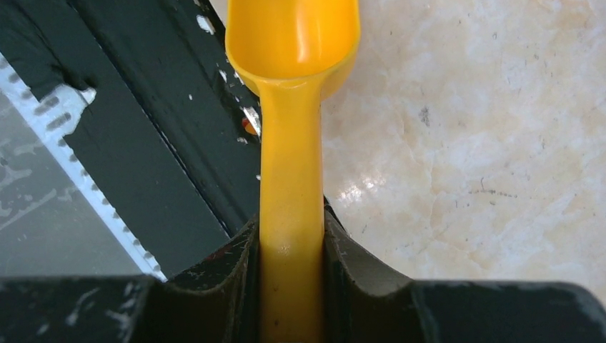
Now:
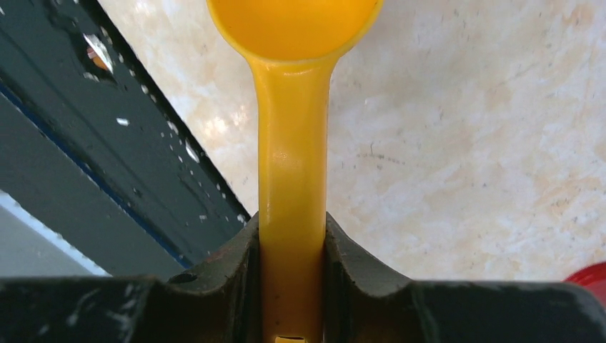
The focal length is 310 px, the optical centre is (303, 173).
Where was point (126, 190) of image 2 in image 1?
hidden
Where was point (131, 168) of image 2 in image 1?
hidden
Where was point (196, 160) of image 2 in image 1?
hidden
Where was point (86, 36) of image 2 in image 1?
[245, 109]
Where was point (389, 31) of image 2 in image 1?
[483, 77]
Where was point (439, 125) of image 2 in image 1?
[543, 154]
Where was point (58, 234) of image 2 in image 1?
hidden
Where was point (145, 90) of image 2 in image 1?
hidden
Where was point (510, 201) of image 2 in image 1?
out of view
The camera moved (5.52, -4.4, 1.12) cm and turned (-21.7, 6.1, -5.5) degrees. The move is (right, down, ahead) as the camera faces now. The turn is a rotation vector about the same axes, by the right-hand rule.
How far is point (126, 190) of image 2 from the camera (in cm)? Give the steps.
In image 1: hidden, so can't triangulate
Depth by eye ≈ 19.2 cm
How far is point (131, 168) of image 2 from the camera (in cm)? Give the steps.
In image 1: hidden, so can't triangulate
Depth by eye ≈ 18.5 cm
